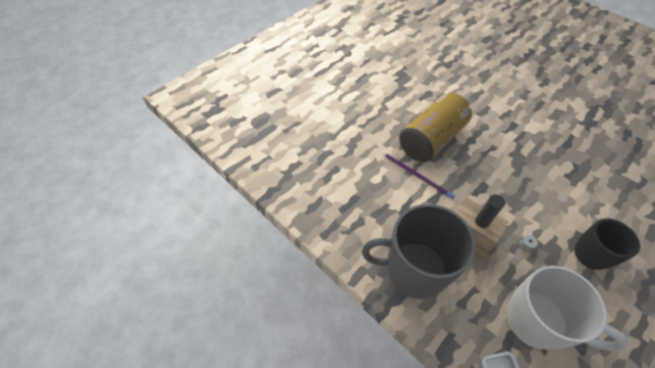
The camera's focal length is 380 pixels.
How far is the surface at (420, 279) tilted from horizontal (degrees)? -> 89
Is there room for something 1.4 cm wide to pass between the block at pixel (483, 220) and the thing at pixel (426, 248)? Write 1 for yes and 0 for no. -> 1
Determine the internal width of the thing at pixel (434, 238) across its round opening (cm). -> 8.8
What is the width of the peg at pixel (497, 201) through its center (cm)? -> 2.0
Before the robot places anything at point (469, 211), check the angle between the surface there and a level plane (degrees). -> 0
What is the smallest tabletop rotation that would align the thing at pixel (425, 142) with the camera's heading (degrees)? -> 42
